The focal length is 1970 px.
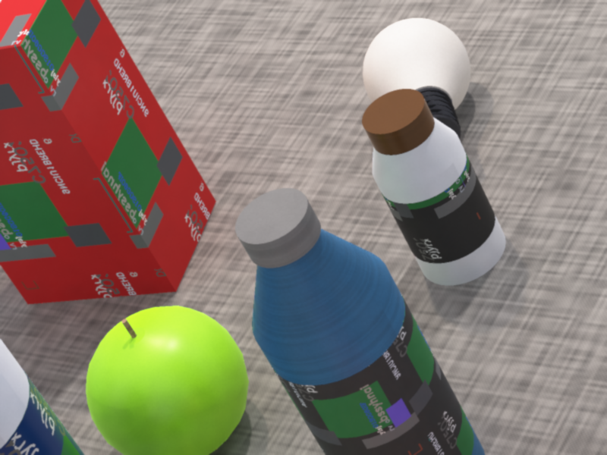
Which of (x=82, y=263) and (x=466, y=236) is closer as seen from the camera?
(x=466, y=236)

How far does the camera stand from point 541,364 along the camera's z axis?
0.86m

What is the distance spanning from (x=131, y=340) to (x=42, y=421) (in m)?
0.10

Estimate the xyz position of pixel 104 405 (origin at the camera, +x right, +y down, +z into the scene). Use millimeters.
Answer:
(-88, 79, 870)

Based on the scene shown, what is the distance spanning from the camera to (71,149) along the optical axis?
94.3 cm

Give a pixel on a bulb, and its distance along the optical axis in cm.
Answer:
[419,66], 97.7 cm

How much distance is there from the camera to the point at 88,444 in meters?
0.94

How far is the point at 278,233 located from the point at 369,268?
4.5 centimetres

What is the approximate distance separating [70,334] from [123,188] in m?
0.09

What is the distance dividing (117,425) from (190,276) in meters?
0.15

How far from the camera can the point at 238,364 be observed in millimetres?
883

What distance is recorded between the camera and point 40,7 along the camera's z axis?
0.92 metres

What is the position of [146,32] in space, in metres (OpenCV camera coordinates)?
(-0.096, -0.119, 1.200)

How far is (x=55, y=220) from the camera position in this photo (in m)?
0.99

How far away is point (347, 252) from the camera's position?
0.76 metres

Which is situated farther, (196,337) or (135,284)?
(135,284)

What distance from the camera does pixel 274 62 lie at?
1.12m

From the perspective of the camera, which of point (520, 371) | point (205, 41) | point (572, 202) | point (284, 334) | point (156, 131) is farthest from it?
point (205, 41)
